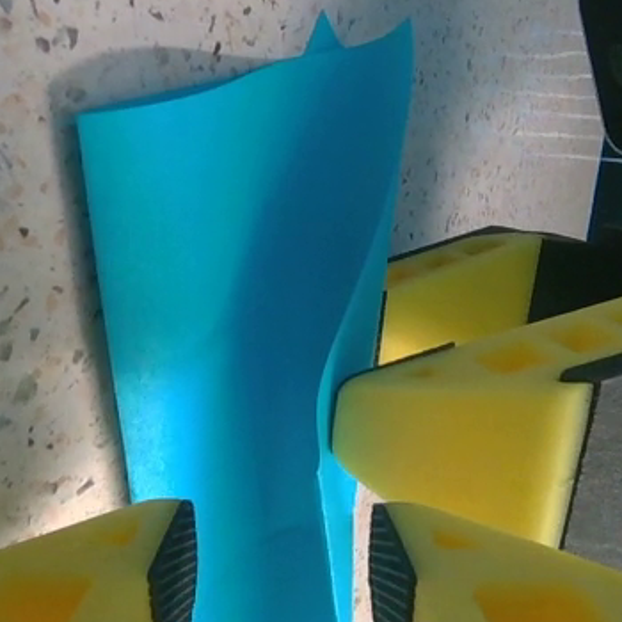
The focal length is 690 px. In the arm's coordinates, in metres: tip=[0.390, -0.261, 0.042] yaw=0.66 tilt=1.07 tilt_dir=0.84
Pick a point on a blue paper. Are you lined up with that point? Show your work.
Blue paper: at (244, 191)
Where the gripper would land if lowered vertically: (126, 473)
Error right in the image ≈ 0.029 m
Error up in the image ≈ 0.039 m
Image right, in the arm's axes = (cos(yaw), sin(yaw)) = (cos(0.66), sin(0.66)) = (0.790, 0.613)
Image up, in the arm's axes = (-sin(yaw), cos(yaw)) = (-0.613, 0.790)
Move = error right × image right + error up × image up = 0.029 × (0.790, 0.613) + 0.039 × (-0.613, 0.790) = (-0.001, 0.049) m
New position = tip + move = (0.390, -0.261) + (-0.001, 0.049) = (0.389, -0.212) m
Length of the move = √((-0.001)² + 0.049²) = 0.049 m
Lined up (within 0.02 m)? 0.049 ≥ 0.02, so no
